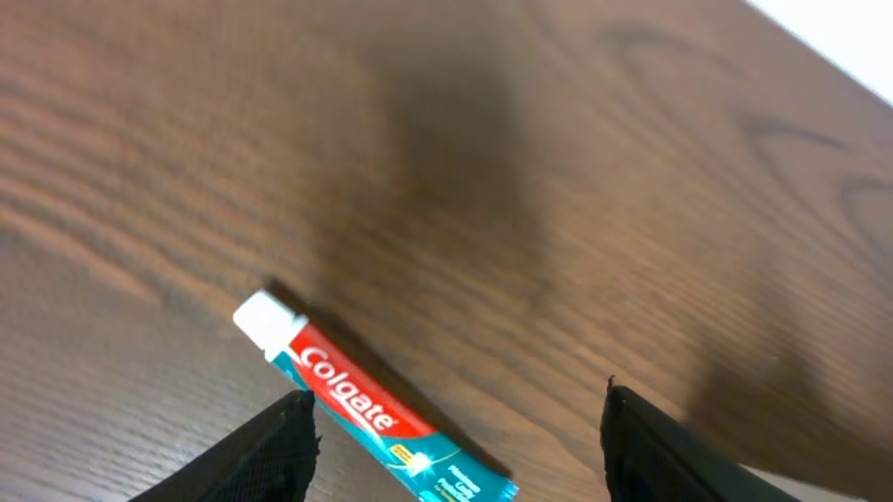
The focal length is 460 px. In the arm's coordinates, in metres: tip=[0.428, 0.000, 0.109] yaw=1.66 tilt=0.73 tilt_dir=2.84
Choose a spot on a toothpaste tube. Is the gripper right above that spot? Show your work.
Toothpaste tube: at (371, 405)
Going straight down, the gripper lands at: (369, 380)
Gap right in the picture ≈ 0.002 m
Gap up in the picture ≈ -0.010 m
Picture right, in the arm's axes = (cos(yaw), sin(yaw)) = (cos(1.66), sin(1.66)) = (-0.089, 0.996)
Picture up, in the arm's axes = (-sin(yaw), cos(yaw)) = (-0.996, -0.089)
Move = gap right * picture right + gap up * picture up = 0.002 * (-0.089, 0.996) + (-0.010) * (-0.996, -0.089) = (0.010, 0.003) m
Target = tip + move = (0.428, 0.000) + (0.010, 0.003) = (0.438, 0.003) m
Length of the move = sqrt(0.010^2 + 0.003^2) = 0.010 m
Lined up (within 0.02 m)? 0.010 < 0.02, so yes
